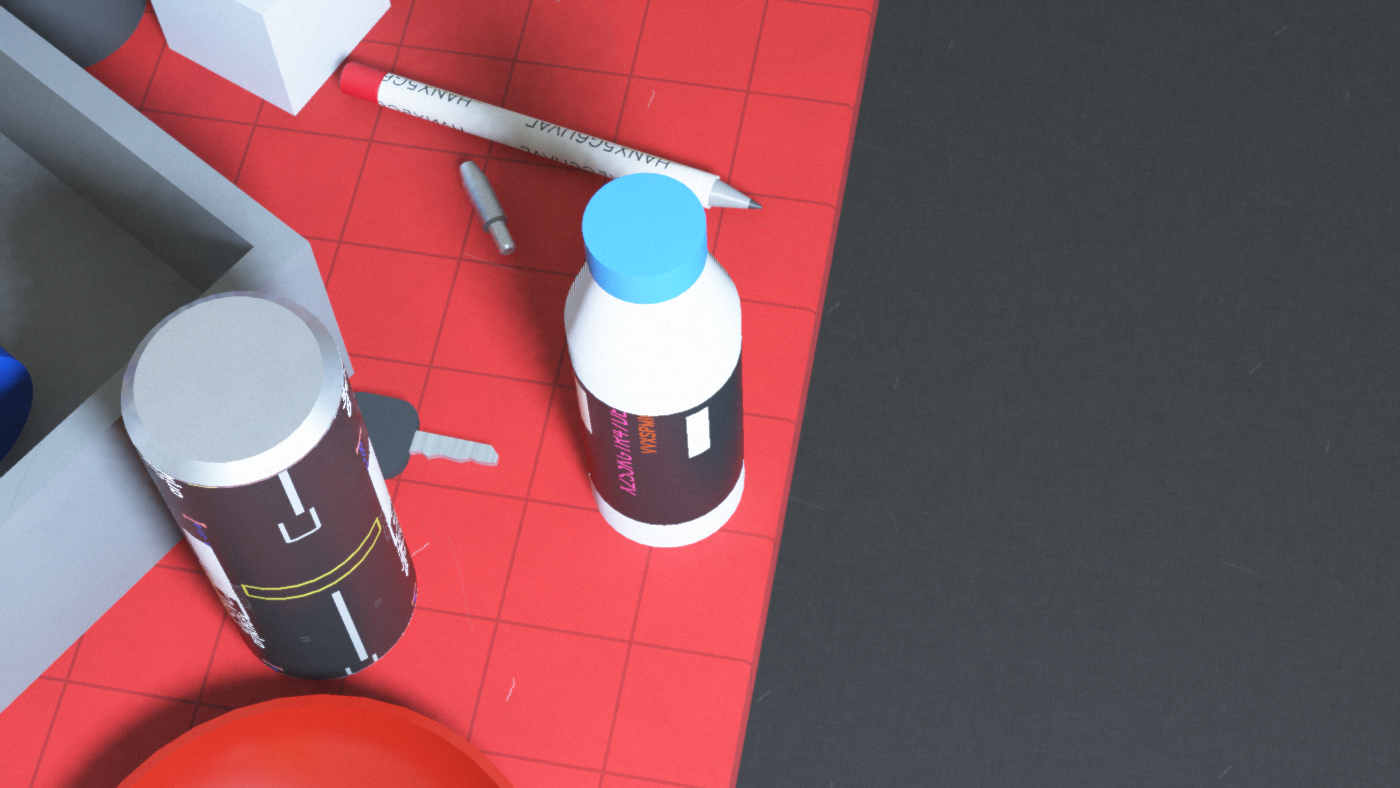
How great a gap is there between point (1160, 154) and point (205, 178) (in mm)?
991

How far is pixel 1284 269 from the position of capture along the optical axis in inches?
57.07

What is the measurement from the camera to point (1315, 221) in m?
1.466

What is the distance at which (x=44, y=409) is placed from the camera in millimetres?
667

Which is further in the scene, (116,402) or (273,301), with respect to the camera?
(116,402)

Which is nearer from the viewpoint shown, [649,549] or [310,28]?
[649,549]

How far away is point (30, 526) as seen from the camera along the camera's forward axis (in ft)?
1.903

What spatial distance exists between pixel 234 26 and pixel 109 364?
4.47 inches

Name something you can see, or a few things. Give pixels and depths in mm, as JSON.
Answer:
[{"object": "can", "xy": [273, 480], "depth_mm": 515}, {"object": "plug", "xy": [486, 206], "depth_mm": 691}]

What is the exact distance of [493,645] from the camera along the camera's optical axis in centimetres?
63.0

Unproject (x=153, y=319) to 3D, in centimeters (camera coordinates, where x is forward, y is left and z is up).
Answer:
(68.2, 16.9, 2.3)

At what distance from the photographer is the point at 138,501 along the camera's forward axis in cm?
61.7

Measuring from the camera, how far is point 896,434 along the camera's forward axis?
4.592 feet

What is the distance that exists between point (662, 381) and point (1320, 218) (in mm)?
1011

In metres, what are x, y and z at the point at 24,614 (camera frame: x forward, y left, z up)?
(0.604, 0.185, -0.061)

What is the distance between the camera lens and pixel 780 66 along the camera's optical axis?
0.724m

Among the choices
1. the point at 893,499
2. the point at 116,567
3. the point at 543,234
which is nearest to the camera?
the point at 116,567

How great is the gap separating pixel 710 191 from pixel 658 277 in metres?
0.169
